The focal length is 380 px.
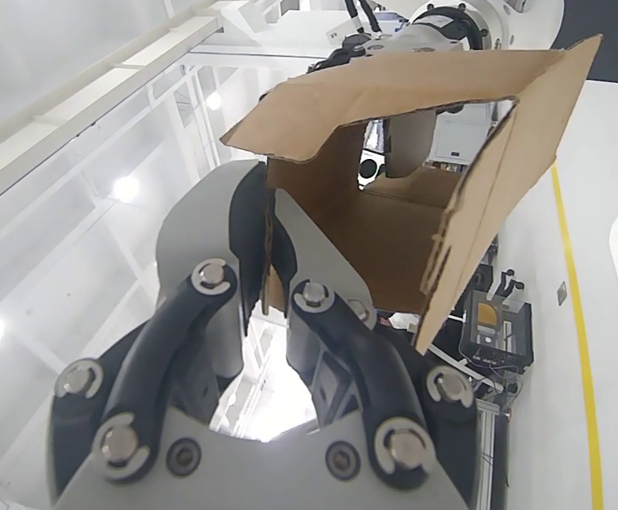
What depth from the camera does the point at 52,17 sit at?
406.2 cm

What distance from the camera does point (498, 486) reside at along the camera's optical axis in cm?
275.5

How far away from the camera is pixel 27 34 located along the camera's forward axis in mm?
3892

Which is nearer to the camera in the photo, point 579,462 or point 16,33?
point 579,462

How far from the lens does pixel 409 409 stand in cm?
7.3

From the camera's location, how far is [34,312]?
5.06 meters

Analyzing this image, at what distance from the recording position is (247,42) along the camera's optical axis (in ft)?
21.64

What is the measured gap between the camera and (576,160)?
253.9 centimetres

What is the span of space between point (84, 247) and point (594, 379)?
6.07 meters

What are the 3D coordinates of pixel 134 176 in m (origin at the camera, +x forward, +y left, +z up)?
(6.000, 2.979, 1.310)

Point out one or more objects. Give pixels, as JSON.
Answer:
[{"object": "carton", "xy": [401, 106]}]

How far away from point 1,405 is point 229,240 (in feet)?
21.96

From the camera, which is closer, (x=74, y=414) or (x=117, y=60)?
(x=74, y=414)

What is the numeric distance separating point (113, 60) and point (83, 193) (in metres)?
2.14

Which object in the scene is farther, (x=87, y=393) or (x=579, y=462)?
(x=579, y=462)

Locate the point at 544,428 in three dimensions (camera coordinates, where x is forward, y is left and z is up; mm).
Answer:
(2298, -1295, -952)

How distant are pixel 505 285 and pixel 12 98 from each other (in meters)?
5.92

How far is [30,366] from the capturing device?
16.765 feet
